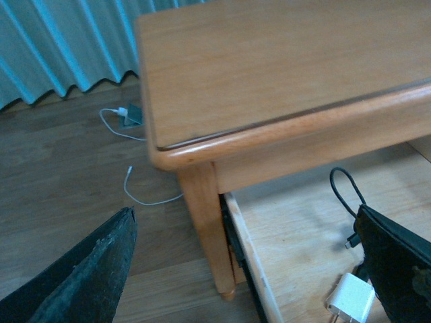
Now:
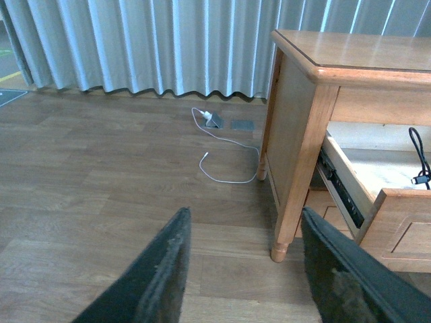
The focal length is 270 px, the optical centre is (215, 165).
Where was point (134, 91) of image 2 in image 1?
[29, 100]
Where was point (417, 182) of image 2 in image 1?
[352, 245]
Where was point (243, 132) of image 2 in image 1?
hidden
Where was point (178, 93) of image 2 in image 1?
[83, 88]
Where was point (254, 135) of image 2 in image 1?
hidden
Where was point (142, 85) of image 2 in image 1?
[37, 90]
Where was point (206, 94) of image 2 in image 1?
[117, 80]
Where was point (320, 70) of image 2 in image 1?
[165, 159]
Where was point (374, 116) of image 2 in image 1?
[280, 170]
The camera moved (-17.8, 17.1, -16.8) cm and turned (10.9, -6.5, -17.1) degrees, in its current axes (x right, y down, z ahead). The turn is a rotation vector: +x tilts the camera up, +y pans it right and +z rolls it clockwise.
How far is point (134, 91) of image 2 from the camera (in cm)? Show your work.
In image 1: (29, 100)
Lens distortion: small
With the camera's turn undone = (29, 100) rotated by (-10.9, 6.5, 17.1) degrees = (94, 112)
Disparity in x = 94 - 134 = -40 px
Pixels from centre = 94 - 215 = -121 px
Depth = (focal length * move right - pixels from centre * move ahead) / disparity = (270 * (-17.8) - (-121) * (-16.8)) / (-40) = (-4806 - 2032.8) / (-40) = -6838.8 / (-40) = 171.0 cm
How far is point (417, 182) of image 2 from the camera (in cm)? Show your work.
In image 1: (352, 245)
Lens distortion: small
With the camera's turn undone = (352, 245) rotated by (-10.9, 6.5, 17.1) degrees = (365, 362)
Disparity in y = 362 - 182 = 180 px
Pixels from centre = 362 - 165 = 197 px
Depth = (focal length * move down - pixels from centre * move ahead) / disparity = (270 * 17.1 - 197 * (-16.8)) / 180 = (4617 - (-3309.6)) / 180 = 7926.6 / 180 = 44.0 cm
